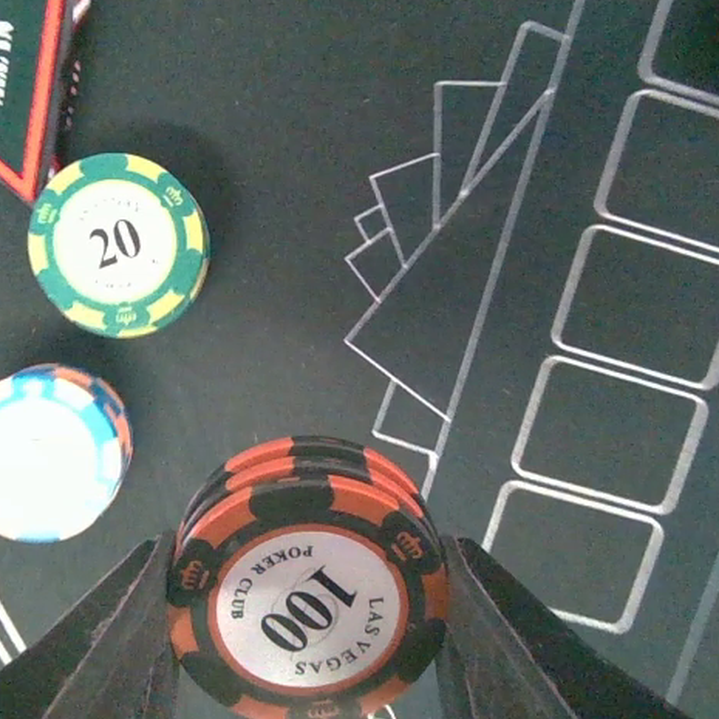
In pixel coordinates where y counts downward from the top row, which of the green chip at 118,237 or the blue-white chip at 39,456 has the smaller y value?
The green chip
Dragging the green chip at 118,237 to the left in the image: toward the centre or away from the centre?
Away from the centre
Which border of the image, left or right, is farther from the blue-white chip at 39,456?
Right
Viewed upside down, would the green chip at 118,237 look higher in the photo than the blue-white chip at 39,456?
No
